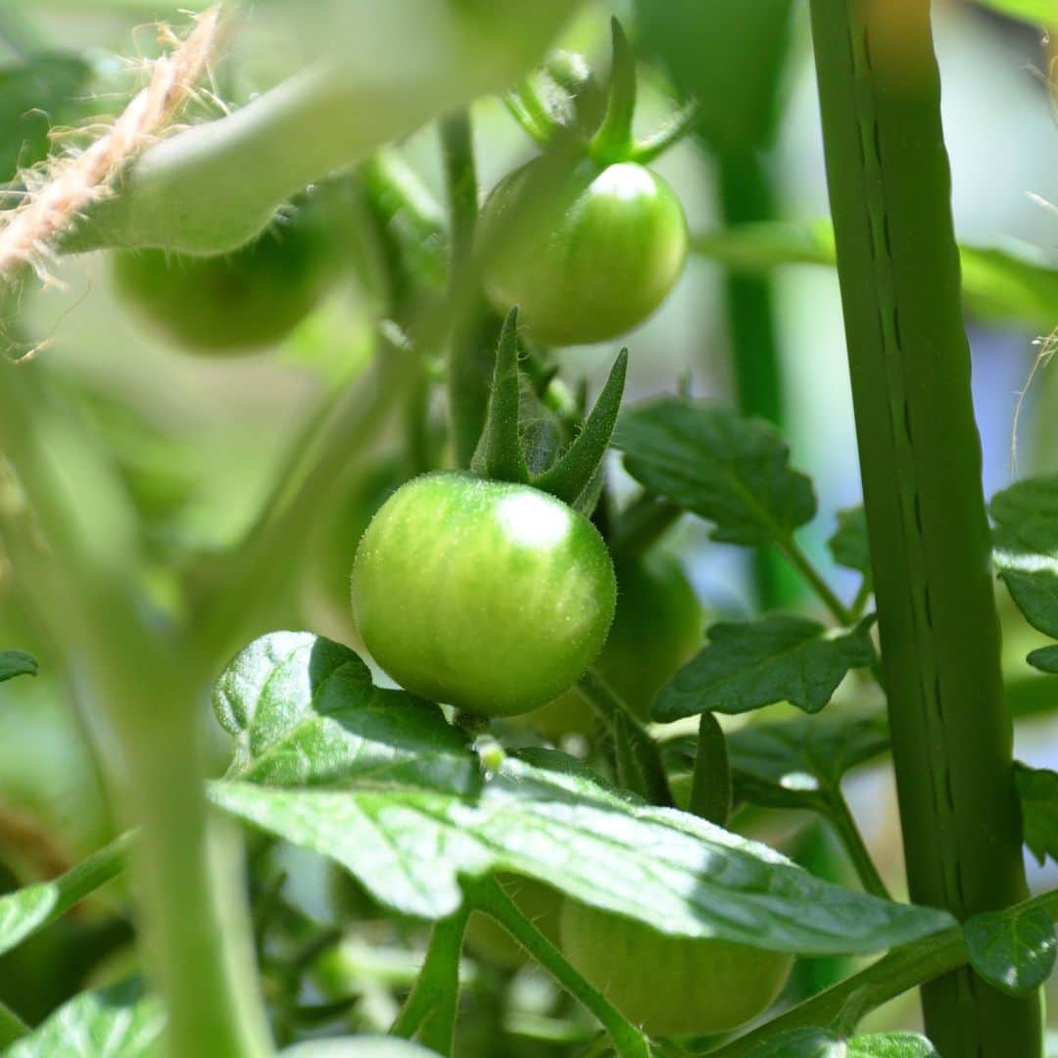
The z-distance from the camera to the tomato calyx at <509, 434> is 221 millimetres.
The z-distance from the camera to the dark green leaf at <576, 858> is 196 millimetres.
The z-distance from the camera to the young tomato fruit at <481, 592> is 212 millimetres.
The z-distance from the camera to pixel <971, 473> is 236 millimetres.
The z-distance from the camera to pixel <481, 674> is 214 millimetres.
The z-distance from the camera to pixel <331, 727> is 213 millimetres.
